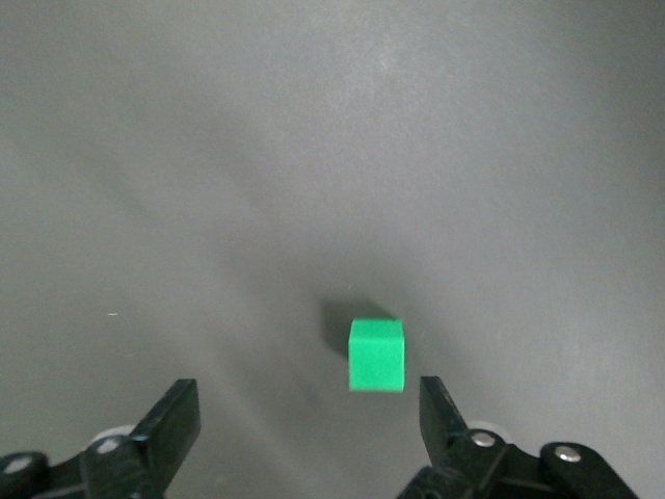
Question: Which side of the fingers is the green cube on, and how far over (inches)?
Answer: 1.4 to the right

Question: Checking: how far is the green cube from my camera right now (inches)? Leave out the unit.
Answer: 9.9

